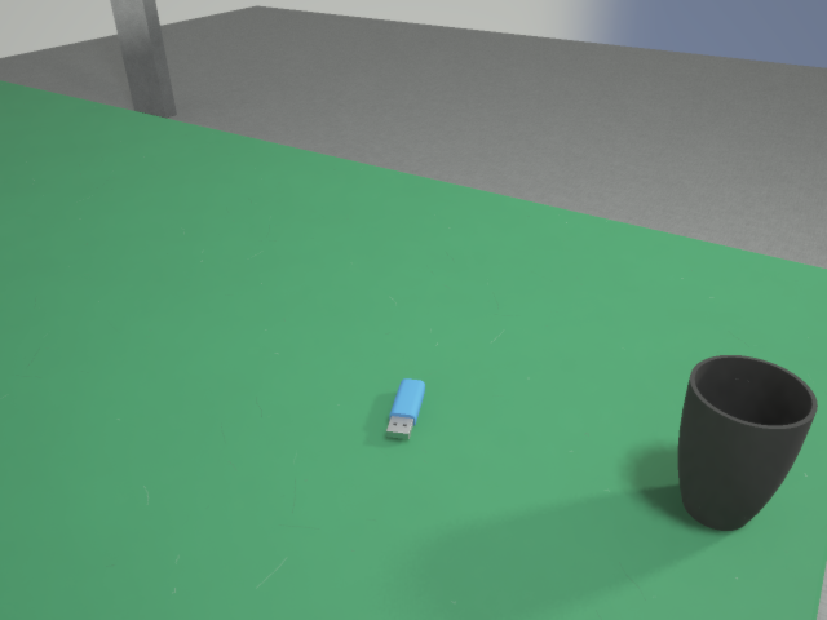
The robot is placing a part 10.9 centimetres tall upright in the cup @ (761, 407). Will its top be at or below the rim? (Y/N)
N.
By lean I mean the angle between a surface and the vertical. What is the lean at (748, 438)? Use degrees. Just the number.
0
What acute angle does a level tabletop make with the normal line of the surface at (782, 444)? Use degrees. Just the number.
1
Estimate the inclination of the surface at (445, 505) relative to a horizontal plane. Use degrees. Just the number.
0
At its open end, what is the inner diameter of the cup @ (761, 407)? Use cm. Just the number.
4.5
